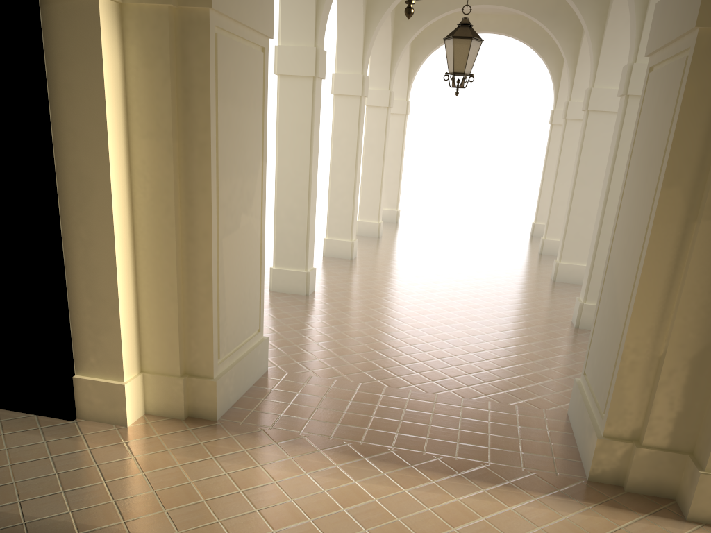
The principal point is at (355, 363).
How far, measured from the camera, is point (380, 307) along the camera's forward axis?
1046 cm

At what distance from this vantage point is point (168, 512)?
451cm

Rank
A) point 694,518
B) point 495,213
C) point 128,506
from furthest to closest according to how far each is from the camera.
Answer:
point 495,213 > point 694,518 > point 128,506

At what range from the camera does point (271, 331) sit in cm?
878

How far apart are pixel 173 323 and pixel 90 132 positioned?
1.72 metres

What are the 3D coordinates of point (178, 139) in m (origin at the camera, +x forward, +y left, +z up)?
(5.18, 1.51, 1.91)

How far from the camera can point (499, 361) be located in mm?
8255

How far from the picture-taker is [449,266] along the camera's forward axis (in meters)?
14.5

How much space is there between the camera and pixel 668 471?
512 centimetres

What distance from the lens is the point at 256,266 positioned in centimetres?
662

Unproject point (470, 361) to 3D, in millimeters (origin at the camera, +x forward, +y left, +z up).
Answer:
(8145, -1539, 21)

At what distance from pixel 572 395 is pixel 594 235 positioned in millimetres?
4300

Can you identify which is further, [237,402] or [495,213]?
[495,213]

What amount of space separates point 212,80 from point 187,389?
278 centimetres

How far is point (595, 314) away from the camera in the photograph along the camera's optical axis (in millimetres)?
6262

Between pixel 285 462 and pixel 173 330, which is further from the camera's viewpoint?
pixel 173 330

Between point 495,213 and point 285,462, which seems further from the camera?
point 495,213

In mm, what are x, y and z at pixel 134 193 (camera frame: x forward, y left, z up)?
(5320, 1935, 1484)

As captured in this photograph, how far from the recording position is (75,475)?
489cm

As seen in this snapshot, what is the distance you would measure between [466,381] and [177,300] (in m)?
3.63

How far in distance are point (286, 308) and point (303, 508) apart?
18.8 feet

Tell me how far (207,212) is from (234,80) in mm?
1218

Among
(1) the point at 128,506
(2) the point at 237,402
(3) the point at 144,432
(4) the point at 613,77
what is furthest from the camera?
(4) the point at 613,77
